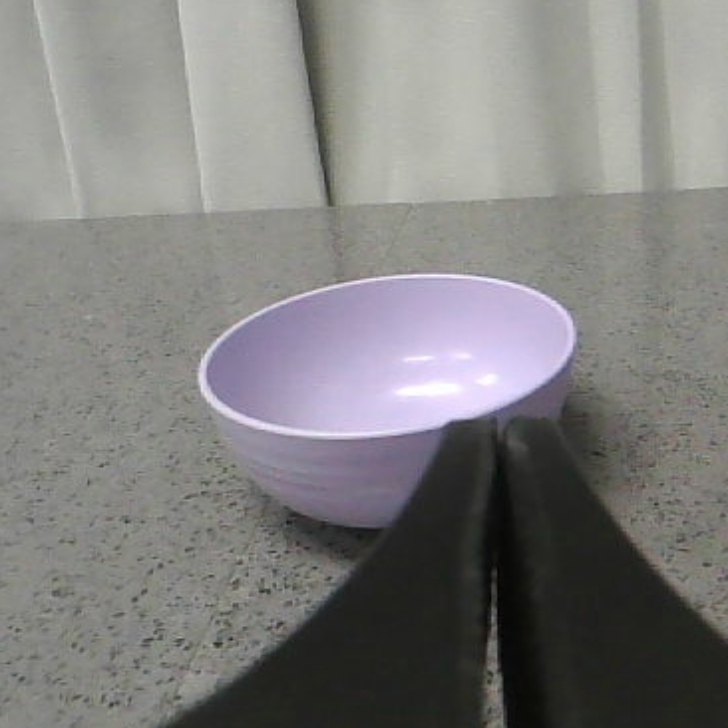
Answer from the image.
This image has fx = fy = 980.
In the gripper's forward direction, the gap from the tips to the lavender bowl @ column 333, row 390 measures 248 millimeters.
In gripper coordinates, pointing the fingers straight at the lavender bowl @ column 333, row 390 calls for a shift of 65 millimeters to the left and 127 millimeters down.
